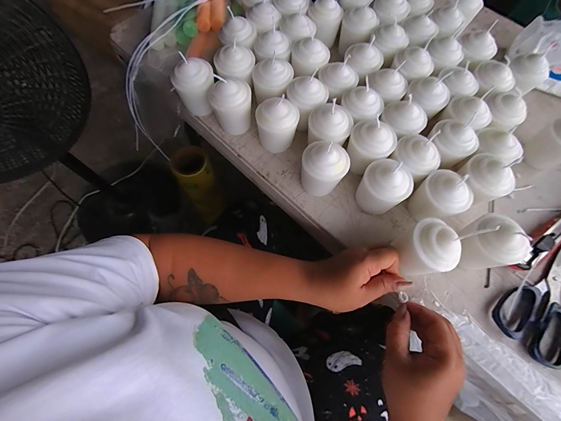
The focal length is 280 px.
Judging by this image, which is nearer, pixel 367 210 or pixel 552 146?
pixel 367 210

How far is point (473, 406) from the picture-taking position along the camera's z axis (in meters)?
0.387

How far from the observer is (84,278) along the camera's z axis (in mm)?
231

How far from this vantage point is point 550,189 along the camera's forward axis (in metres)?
0.412

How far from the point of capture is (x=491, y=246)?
30.2 cm

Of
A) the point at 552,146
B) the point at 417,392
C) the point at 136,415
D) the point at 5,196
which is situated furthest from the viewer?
the point at 5,196

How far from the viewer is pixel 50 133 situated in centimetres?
58.8

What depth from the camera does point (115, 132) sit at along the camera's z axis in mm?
1289

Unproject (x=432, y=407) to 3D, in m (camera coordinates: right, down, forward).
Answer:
(0.137, 0.178, 0.253)

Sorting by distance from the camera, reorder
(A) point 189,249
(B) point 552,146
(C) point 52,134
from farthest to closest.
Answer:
(C) point 52,134
(B) point 552,146
(A) point 189,249

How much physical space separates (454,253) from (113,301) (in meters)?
0.330

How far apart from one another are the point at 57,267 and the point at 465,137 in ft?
1.488

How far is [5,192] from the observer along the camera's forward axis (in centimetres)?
114.4

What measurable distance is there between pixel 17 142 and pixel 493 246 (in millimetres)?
839

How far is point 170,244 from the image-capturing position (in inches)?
12.84

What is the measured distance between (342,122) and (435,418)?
321 mm

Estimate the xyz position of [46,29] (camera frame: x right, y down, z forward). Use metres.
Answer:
(-0.446, -0.345, 0.512)

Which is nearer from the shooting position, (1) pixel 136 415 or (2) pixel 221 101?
(1) pixel 136 415

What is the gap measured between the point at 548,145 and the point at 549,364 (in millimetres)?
292

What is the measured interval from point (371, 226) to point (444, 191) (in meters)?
0.095

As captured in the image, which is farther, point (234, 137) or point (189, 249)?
point (234, 137)

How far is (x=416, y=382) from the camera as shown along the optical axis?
10.03 inches

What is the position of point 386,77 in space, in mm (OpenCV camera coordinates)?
(150, -188, 389)
